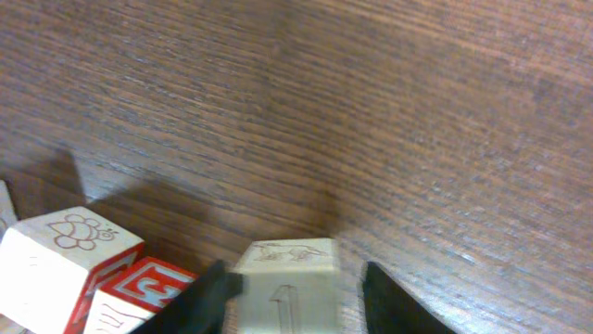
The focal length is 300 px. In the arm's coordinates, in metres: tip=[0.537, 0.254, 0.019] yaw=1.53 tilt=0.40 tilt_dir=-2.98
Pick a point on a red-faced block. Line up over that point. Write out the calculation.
Red-faced block: at (132, 297)
Where the gripper would land: (293, 276)
Error right in the image ~ -0.052 m
Error up in the image ~ -0.008 m
Image right, in the arm's axes = (cos(yaw), sin(yaw)) = (cos(1.53), sin(1.53)) = (0.041, 0.999)
Image up, in the arm's axes = (-sin(yaw), cos(yaw)) = (-0.999, 0.041)
Move = error right * image right + error up * image up = -0.052 * (0.041, 0.999) + (-0.008) * (-0.999, 0.041) = (0.006, -0.052) m
Target = tip + move = (0.537, 0.254) + (0.006, -0.052) = (0.543, 0.202) m
Distance to move = sqrt(0.006**2 + (-0.052)**2) = 0.052 m
Lined up before moving (within 0.02 m)? 0.052 >= 0.02, so no
